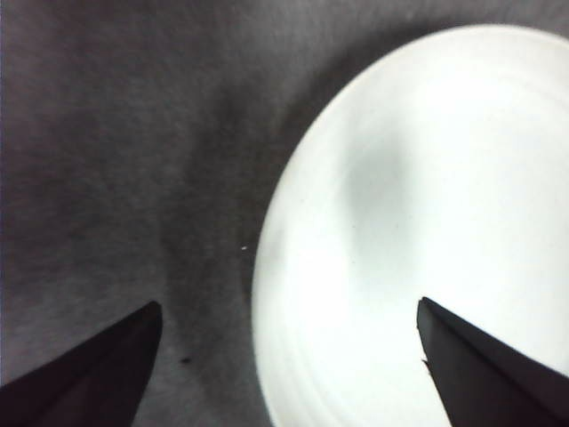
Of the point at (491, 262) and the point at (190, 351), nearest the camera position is the point at (190, 351).
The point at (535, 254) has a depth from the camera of 18.5 centimetres.
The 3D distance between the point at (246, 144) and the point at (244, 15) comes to 5.0 centimetres.
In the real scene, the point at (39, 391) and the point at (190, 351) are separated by 8.1 centimetres, point to point.
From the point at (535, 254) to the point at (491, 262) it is 2.3 centimetres.
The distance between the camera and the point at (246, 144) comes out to 15.8 centimetres.
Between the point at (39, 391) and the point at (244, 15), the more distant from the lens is the point at (244, 15).
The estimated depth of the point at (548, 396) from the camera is 7.2 centimetres.
